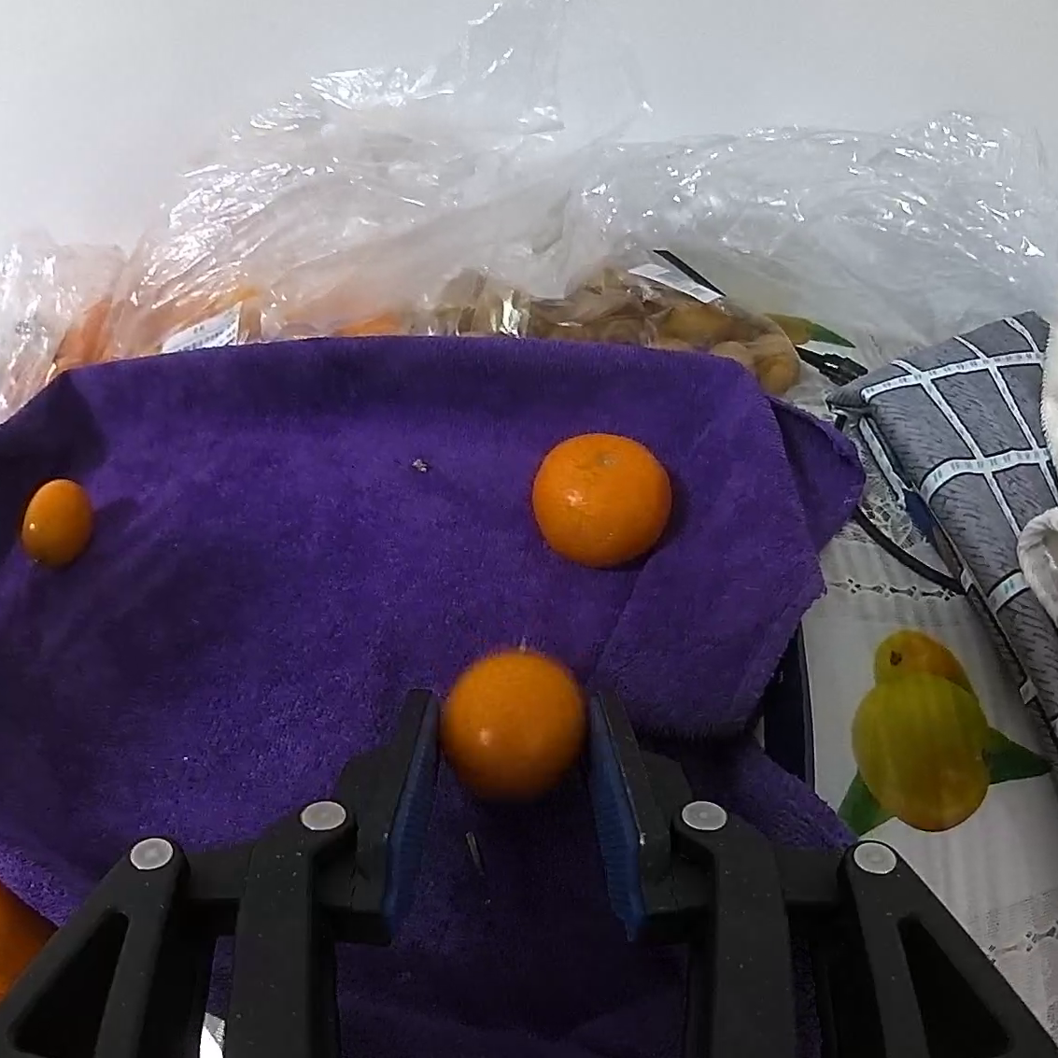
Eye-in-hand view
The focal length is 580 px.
Which way the large orange at pixel 602,496 moves to reach the grey checked cloth at pixel 950,420, left or right in the image: right.
In the frame, the large orange at pixel 602,496 relative to the purple towel at pixel 317,534 is on the right.
